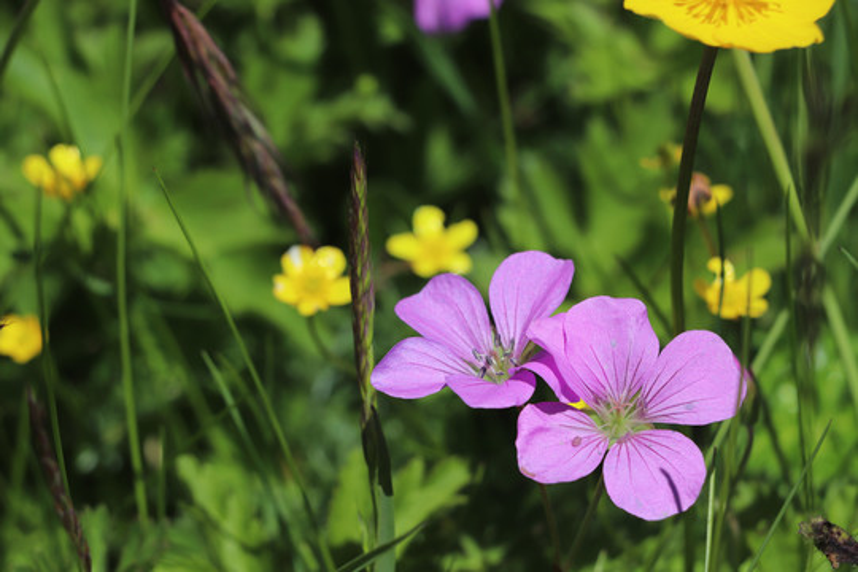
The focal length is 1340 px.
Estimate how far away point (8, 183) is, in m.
0.344
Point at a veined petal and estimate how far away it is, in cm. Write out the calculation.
Position in the image: (609, 348)
Edges: (606, 399), (610, 297)
Size in the image = sqrt((610 - 606)**2 + (399 - 297)**2) = 102 px
Physical size ~ 1.5 cm
Distance from the camera = focal length * physical size / size in the image = 1340 * 1.5 / 102 = 19.7 cm
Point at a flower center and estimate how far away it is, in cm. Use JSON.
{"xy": [494, 363], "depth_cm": 20.4}
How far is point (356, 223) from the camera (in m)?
0.178
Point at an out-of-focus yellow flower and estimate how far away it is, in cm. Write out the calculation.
Position in the image: (434, 243)
Edges: (386, 243), (472, 243)
Size in the image = 472 - 386 = 86 px
Physical size ~ 1.9 cm
Distance from the camera = focal length * physical size / size in the image = 1340 * 1.9 / 86 = 29.6 cm
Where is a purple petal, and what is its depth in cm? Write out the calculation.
Position in the image: (693, 382)
Edges: (645, 412), (734, 356)
Size in the image = sqrt((734 - 645)**2 + (412 - 356)**2) = 105 px
Physical size ~ 1.5 cm
Distance from the camera = focal length * physical size / size in the image = 1340 * 1.5 / 105 = 19.1 cm
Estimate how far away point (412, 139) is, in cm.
40.8
